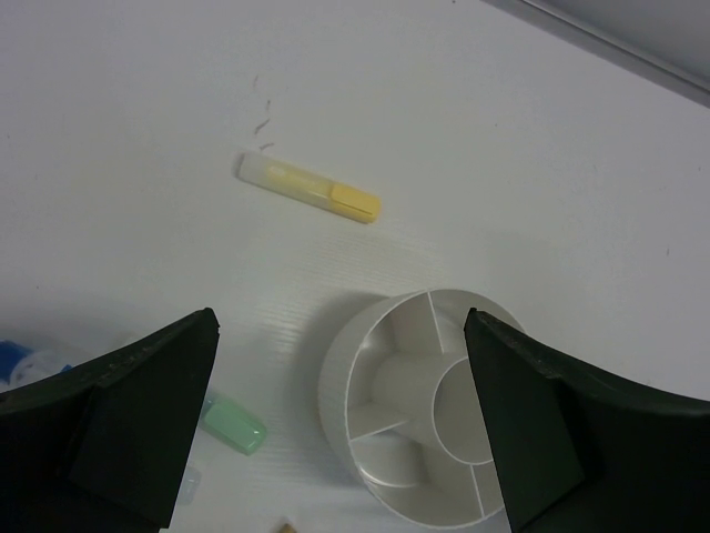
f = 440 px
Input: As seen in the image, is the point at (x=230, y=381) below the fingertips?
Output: yes
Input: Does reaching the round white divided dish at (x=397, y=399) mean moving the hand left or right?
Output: right
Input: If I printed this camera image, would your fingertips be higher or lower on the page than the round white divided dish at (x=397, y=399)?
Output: higher
